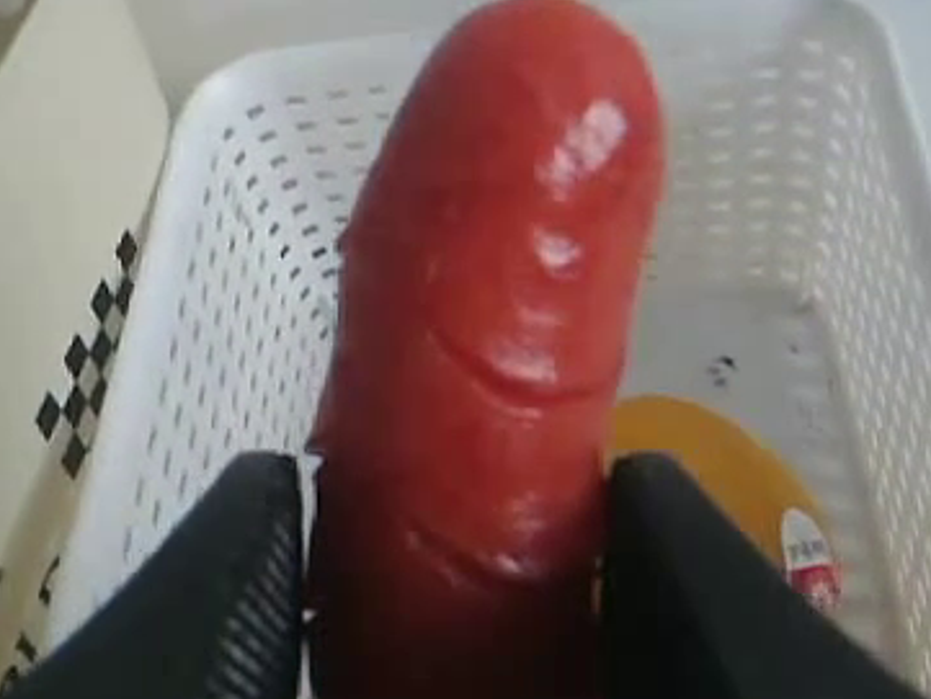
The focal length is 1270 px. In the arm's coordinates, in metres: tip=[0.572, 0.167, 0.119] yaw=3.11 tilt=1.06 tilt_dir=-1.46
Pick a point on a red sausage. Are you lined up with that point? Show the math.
Red sausage: pixel (491, 323)
Going straight down, the gripper lands at: (463, 549)
Offset right in the image ≈ 0.008 m
Offset up in the image ≈ 0.005 m
Image right, in the arm's axes = (cos(yaw), sin(yaw)) = (cos(3.11), sin(3.11)) = (-1.000, 0.032)
Image up, in the arm's axes = (-sin(yaw), cos(yaw)) = (-0.032, -1.000)
Move = offset right * image right + offset up * image up = 0.008 * (-1.000, 0.032) + 0.005 * (-0.032, -1.000) = (-0.008, -0.005) m
Goal = tip + move = (0.572, 0.167) + (-0.008, -0.005) = (0.564, 0.162) m
Distance to move = sqrt((-0.008)^2 + (-0.005)^2) = 0.009 m
Lined up (within 0.02 m)? 0.009 < 0.02, so yes
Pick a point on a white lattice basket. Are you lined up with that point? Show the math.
White lattice basket: pixel (865, 295)
Going straight down, the gripper lands at: (463, 549)
Offset right in the image ≈ 0.062 m
Offset up in the image ≈ 0.101 m
Image right, in the arm's axes = (cos(yaw), sin(yaw)) = (cos(3.11), sin(3.11)) = (-1.000, 0.032)
Image up, in the arm's axes = (-sin(yaw), cos(yaw)) = (-0.032, -1.000)
Move = offset right * image right + offset up * image up = 0.062 * (-1.000, 0.032) + 0.101 * (-0.032, -1.000) = (-0.065, -0.099) m
Goal = tip + move = (0.572, 0.167) + (-0.065, -0.099) = (0.507, 0.068) m
Distance to move = sqrt((-0.065)^2 + (-0.099)^2) = 0.118 m
Lined up (within 0.02 m)? 0.118 >= 0.02, so no
